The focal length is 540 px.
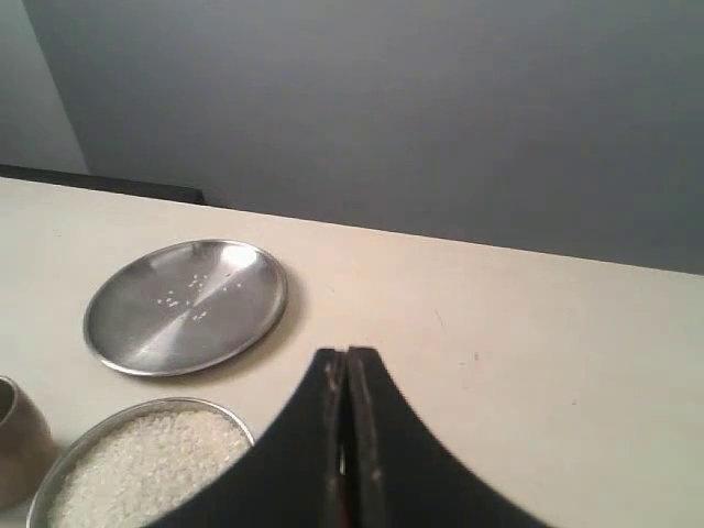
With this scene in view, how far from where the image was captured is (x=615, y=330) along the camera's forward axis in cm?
52.8

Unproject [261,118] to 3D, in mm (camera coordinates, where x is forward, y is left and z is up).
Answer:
(910, 150, 207)

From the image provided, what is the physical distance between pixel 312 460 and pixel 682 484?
433 mm

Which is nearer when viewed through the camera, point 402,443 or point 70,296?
point 402,443

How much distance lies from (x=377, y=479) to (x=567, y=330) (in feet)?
1.668

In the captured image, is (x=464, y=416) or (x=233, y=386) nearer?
(x=464, y=416)

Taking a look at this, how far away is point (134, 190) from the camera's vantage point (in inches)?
40.64

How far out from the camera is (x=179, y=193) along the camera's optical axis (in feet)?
3.371

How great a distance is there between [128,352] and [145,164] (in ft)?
2.055

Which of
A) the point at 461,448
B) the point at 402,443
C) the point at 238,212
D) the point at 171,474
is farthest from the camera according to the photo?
the point at 238,212

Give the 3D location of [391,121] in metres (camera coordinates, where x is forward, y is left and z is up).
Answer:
(0.843, -0.063, 0.187)

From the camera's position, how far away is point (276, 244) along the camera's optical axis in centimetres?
66.7

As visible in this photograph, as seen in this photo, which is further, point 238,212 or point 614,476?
point 238,212

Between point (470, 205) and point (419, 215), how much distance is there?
0.088 meters

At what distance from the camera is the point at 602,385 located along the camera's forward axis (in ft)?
1.555

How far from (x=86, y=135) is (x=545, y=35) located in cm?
84.8

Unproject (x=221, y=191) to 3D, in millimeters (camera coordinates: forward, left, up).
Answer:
(1036, 247, 95)

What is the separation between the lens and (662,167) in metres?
0.776

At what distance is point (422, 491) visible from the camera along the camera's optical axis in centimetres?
6.7

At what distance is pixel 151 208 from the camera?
0.748 meters

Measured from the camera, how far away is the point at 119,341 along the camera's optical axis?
52.4 centimetres

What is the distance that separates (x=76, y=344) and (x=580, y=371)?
47.6 centimetres

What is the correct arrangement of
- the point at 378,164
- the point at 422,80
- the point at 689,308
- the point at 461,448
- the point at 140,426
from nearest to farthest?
the point at 140,426 → the point at 461,448 → the point at 689,308 → the point at 422,80 → the point at 378,164
